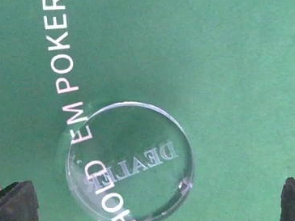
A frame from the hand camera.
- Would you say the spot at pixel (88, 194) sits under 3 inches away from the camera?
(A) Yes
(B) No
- B
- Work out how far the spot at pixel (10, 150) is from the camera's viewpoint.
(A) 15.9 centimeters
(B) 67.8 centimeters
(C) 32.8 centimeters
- A
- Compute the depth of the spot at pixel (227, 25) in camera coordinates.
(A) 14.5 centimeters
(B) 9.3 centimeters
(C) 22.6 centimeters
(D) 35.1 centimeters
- A
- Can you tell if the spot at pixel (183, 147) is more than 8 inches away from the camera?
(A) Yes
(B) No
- B
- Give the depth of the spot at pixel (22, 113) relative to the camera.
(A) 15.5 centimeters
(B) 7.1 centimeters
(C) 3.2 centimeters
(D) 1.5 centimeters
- A
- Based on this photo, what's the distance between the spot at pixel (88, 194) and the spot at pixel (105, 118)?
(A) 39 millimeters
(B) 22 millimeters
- A
